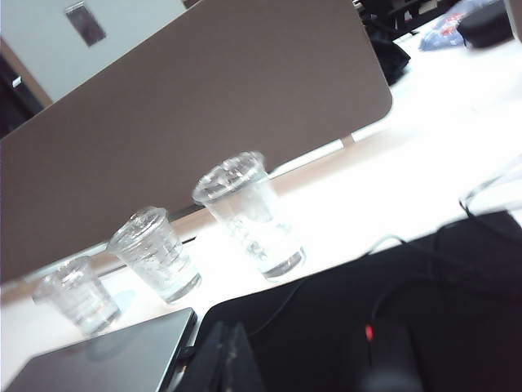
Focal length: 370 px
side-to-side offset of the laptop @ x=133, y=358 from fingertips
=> left by 15.2 cm
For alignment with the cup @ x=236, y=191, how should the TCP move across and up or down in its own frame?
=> left by 2.8 cm / down by 12.2 cm
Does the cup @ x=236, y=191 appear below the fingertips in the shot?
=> no
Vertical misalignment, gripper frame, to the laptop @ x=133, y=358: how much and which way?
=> down by 31.4 cm
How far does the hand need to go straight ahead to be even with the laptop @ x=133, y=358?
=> 20.9 cm
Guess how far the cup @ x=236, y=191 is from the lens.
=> 39.5 cm
